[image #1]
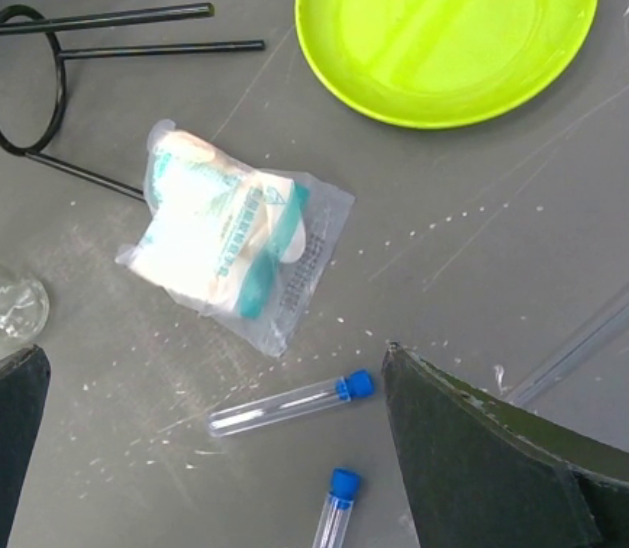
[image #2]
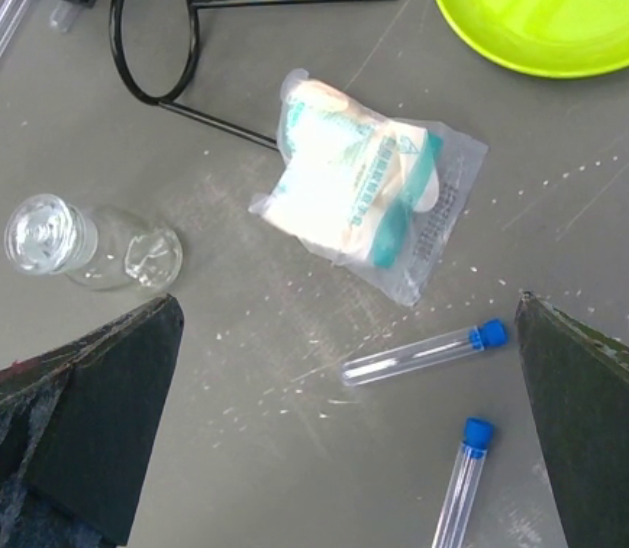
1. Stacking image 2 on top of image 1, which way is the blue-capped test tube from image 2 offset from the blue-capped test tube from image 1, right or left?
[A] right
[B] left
A
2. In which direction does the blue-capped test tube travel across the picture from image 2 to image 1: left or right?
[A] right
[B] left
B
